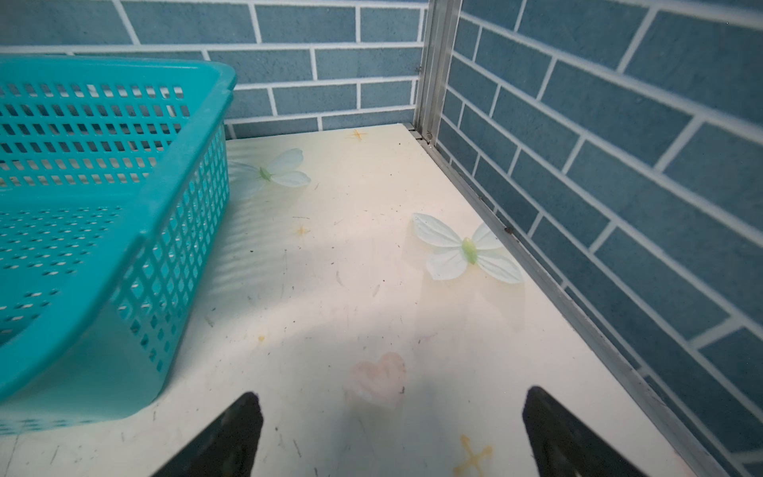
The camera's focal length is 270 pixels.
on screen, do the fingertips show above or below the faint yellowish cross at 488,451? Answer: above
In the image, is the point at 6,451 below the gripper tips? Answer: yes
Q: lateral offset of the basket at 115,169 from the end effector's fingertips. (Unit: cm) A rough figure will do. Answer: 26 cm left
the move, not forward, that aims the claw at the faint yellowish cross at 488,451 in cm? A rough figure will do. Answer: 6 cm right / 8 cm down
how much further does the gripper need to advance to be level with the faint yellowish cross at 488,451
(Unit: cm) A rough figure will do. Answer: 3 cm
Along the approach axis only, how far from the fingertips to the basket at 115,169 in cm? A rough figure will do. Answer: 19 cm
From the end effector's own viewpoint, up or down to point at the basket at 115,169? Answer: up
